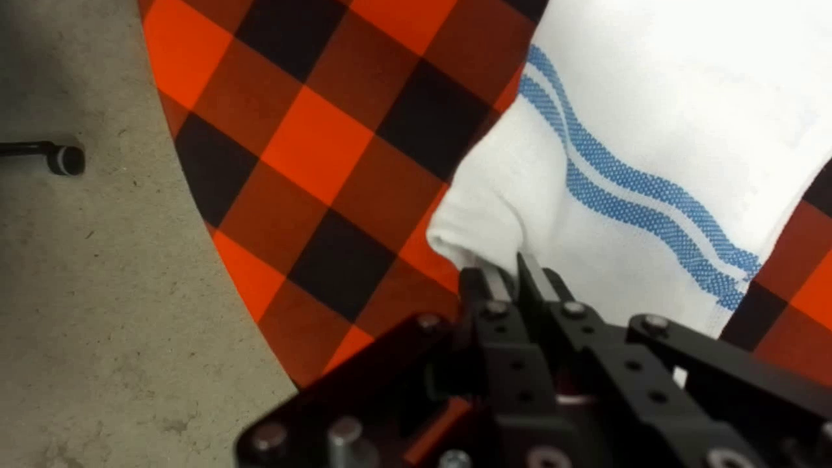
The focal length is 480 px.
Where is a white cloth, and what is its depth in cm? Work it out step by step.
Pixel: (637, 174)
Endpoints: (524, 68), (789, 214)
Span in the image = sqrt((789 - 524)^2 + (214 - 68)^2) = 303 px
Physical span ≈ 10.7 cm
Distance from the camera = focal length * physical span / span in the image = 480 * 10.7 / 303 = 17.0 cm
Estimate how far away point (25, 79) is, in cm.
98.9
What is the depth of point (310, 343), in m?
0.233
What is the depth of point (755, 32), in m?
0.166
